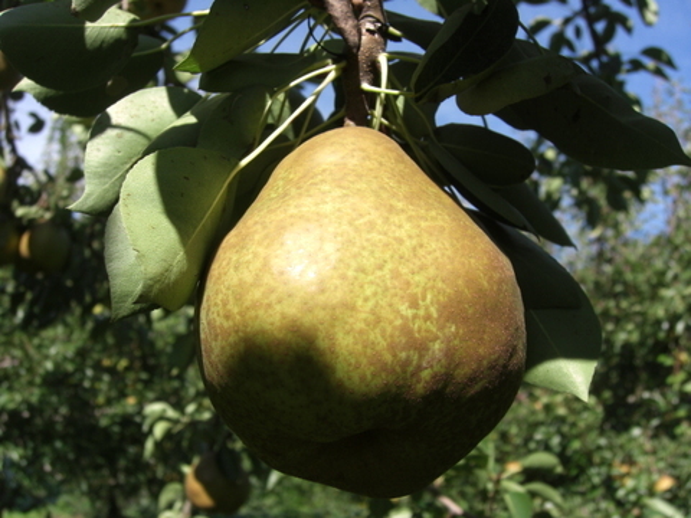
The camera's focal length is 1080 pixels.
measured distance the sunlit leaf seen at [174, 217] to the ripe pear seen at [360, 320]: 5.8 cm
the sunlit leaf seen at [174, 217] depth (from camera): 27.6 cm
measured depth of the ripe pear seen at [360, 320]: 25.3 cm
